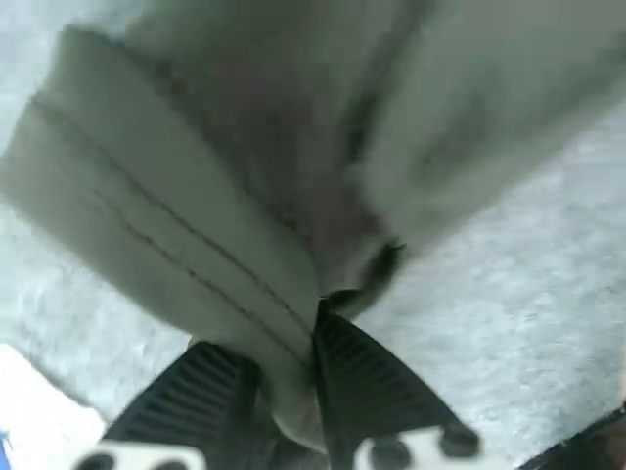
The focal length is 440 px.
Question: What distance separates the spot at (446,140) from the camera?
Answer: 17.5 cm

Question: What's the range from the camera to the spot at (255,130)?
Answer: 16.8 cm

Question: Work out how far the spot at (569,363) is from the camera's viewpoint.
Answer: 22.5 cm

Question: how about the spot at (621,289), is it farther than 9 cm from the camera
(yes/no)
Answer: yes

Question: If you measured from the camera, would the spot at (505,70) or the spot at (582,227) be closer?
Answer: the spot at (505,70)

